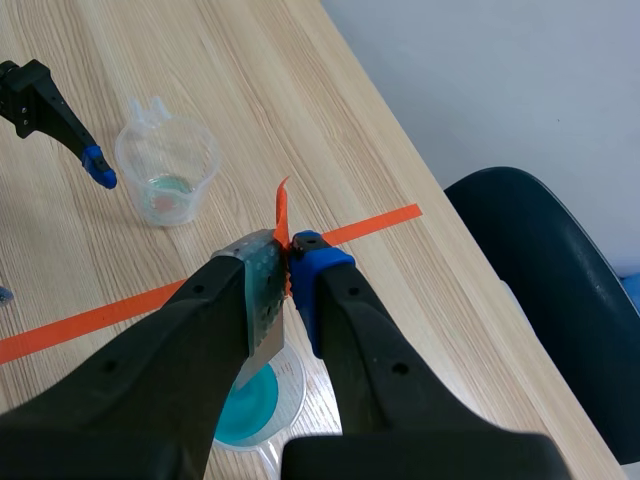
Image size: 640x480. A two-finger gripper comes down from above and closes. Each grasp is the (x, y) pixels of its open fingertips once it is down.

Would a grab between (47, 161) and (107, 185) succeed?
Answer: No

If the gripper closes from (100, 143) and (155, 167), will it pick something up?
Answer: Yes

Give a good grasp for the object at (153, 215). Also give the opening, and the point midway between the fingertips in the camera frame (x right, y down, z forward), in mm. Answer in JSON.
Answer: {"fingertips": [[183, 165], [238, 185]], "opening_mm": 58, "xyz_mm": [-118, -64, 402]}

